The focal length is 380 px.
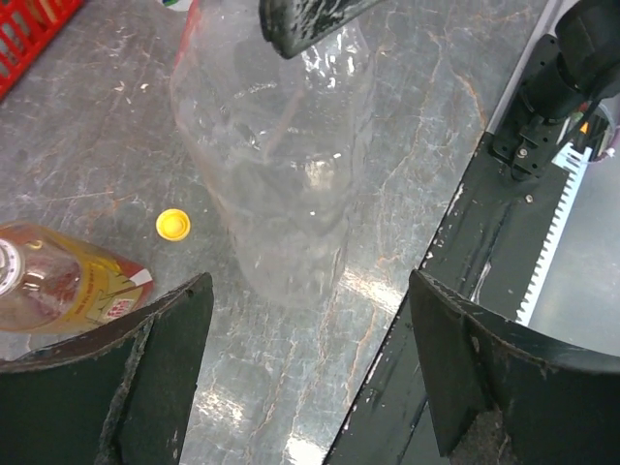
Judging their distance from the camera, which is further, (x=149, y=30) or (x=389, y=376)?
(x=149, y=30)

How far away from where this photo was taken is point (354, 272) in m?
0.39

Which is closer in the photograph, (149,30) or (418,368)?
(418,368)

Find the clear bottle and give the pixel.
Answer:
(281, 195)

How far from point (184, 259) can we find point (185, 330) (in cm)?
26.4

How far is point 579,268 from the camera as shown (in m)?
0.42

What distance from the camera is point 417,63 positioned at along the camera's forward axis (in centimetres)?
46.0

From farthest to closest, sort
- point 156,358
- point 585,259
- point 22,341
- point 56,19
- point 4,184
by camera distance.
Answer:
point 585,259
point 56,19
point 4,184
point 22,341
point 156,358

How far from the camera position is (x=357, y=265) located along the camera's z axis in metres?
0.39

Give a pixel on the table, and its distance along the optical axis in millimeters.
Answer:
[408, 145], 431 millimeters

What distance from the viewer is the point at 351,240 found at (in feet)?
1.29

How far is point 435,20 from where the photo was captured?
18.89 inches

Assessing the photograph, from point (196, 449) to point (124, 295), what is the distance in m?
0.15

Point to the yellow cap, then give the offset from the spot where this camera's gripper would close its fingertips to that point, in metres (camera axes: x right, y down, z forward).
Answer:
(174,225), offset (-0.134, -0.028, 0.216)

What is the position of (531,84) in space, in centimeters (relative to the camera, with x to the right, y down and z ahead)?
(25.1, -17.3, 43.8)

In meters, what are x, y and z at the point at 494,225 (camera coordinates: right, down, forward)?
(0.198, -0.009, 0.419)

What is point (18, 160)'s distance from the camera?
0.37 m

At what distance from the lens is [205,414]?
0.34 meters

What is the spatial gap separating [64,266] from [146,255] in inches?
5.83

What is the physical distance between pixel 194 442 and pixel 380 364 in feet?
0.60
